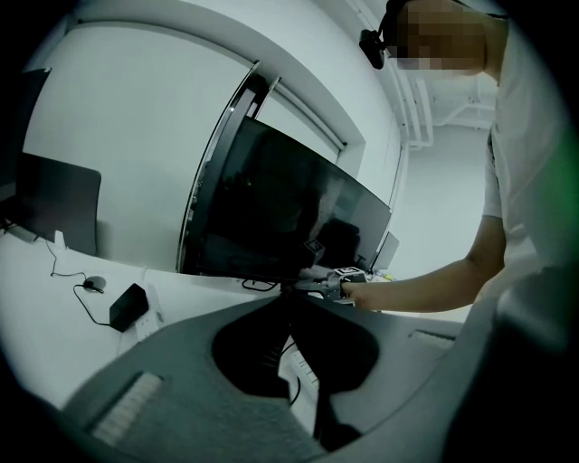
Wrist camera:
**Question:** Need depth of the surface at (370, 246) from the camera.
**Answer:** Approximately 50.2cm.

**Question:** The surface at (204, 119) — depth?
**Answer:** That's 42.4cm.

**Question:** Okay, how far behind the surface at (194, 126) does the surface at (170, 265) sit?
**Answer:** Close to 9.7cm.

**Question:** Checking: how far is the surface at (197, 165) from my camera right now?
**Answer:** Close to 47.6cm.

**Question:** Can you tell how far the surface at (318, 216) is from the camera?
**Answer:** About 36.6cm from the camera.

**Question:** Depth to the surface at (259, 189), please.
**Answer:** It's about 28.8cm away.

